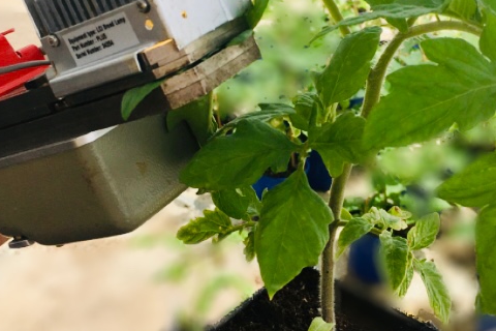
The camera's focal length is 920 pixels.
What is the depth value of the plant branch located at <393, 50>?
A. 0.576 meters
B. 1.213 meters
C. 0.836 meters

A

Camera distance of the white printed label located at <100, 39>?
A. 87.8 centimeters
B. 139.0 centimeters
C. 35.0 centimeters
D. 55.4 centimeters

D

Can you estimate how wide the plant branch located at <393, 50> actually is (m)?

0.007 meters

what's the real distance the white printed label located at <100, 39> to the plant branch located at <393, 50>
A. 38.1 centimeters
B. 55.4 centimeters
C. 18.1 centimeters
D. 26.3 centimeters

C

